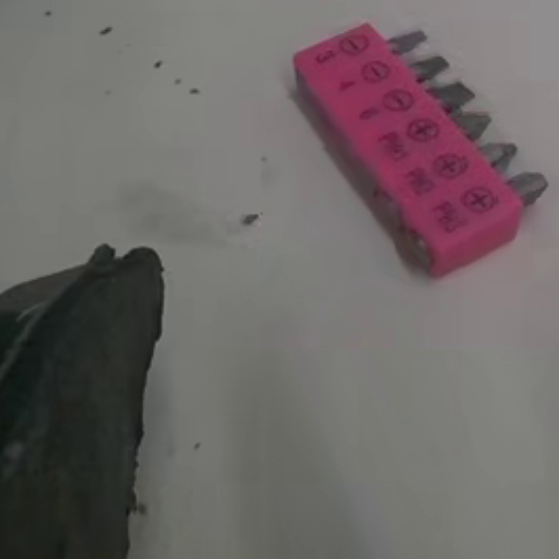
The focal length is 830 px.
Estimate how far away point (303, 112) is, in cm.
15.8
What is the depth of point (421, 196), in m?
0.132
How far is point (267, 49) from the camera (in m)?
0.167
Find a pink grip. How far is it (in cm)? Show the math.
Location: (448, 202)
Edge pixels: (363, 180), (444, 113)
Apparent span = sqrt((444 - 363)^2 + (180 - 113)^2) = 105 px
True span: about 1.8 cm
Depth = focal length * true span / apparent span = 830 * 1.8 / 105 = 14.2 cm
